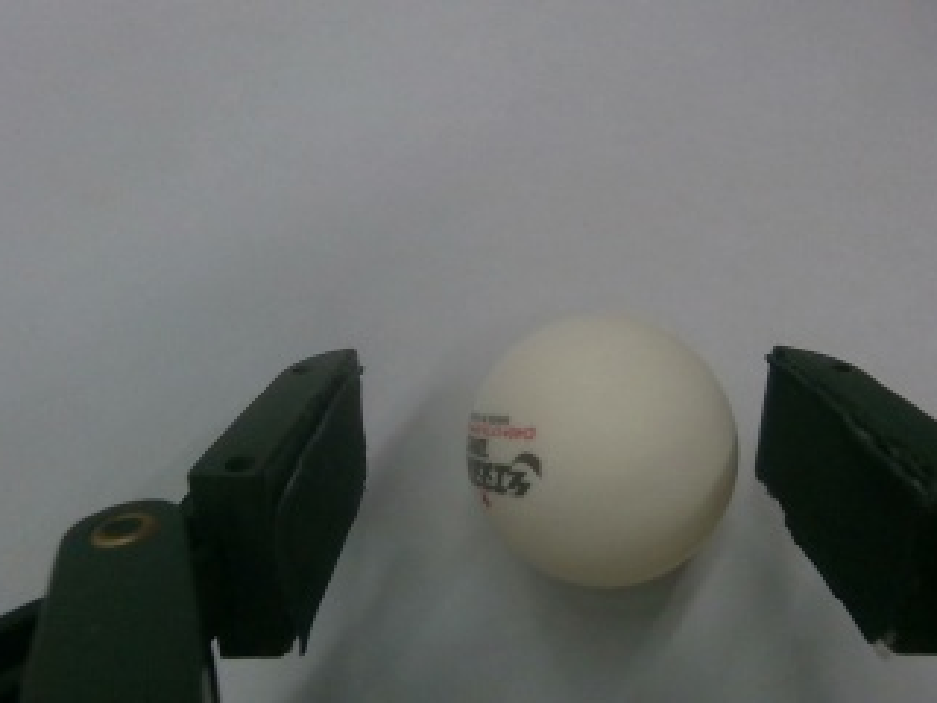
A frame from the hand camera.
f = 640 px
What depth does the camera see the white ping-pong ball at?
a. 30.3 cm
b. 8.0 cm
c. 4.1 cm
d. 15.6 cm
b
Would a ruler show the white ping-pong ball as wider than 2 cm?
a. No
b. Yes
b
